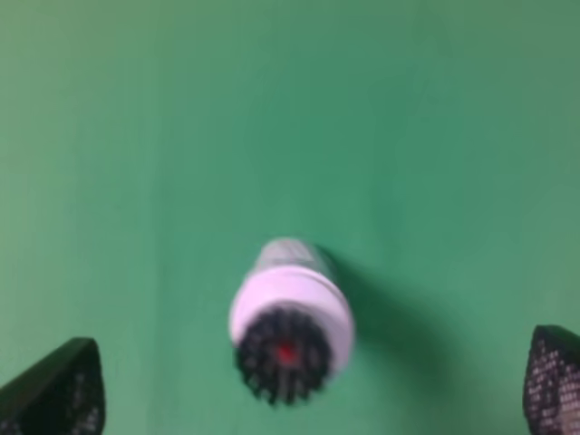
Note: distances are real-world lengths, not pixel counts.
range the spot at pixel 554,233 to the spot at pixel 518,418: 9 cm
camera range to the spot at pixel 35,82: 29 cm
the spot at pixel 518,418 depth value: 27 cm
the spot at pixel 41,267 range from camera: 29 cm
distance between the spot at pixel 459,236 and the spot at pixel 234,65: 15 cm
